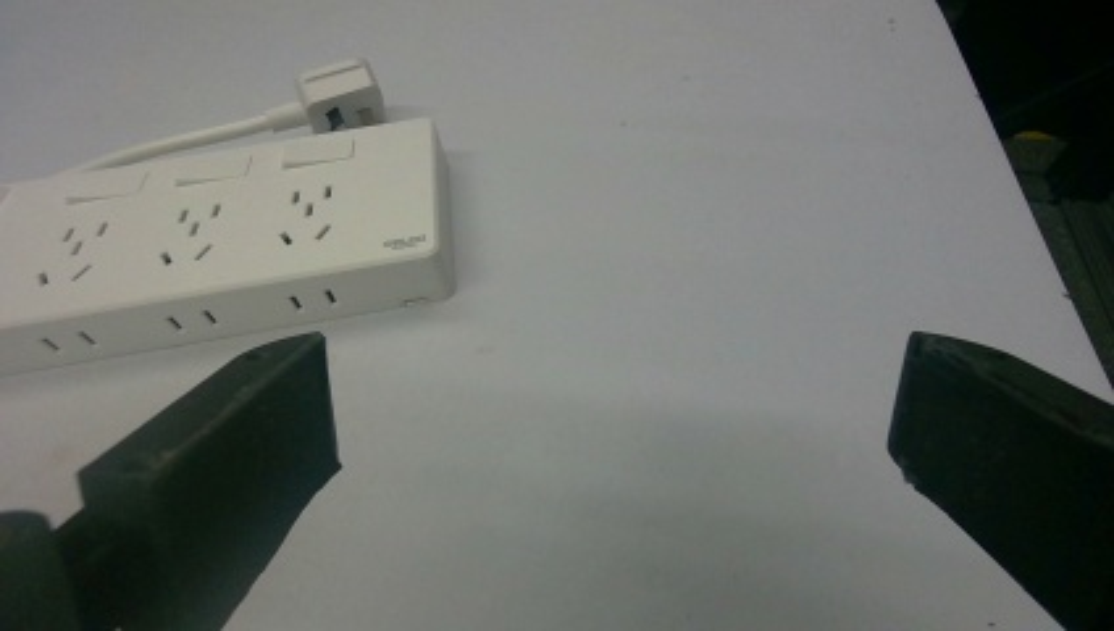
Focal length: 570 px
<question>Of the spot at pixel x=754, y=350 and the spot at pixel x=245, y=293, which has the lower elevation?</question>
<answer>the spot at pixel x=754, y=350</answer>
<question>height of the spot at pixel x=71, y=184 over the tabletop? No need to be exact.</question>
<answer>roughly 1 inch</answer>
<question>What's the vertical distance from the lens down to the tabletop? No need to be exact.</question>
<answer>roughly 7 inches</answer>
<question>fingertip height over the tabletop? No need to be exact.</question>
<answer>roughly 3 inches</answer>
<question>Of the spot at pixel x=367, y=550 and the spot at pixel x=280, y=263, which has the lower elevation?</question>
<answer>the spot at pixel x=367, y=550</answer>
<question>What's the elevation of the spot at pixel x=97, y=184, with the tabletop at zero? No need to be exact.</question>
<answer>roughly 1 inch</answer>
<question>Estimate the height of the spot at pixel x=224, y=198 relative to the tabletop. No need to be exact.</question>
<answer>roughly 1 inch</answer>
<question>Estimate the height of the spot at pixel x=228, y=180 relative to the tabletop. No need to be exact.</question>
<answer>roughly 1 inch</answer>
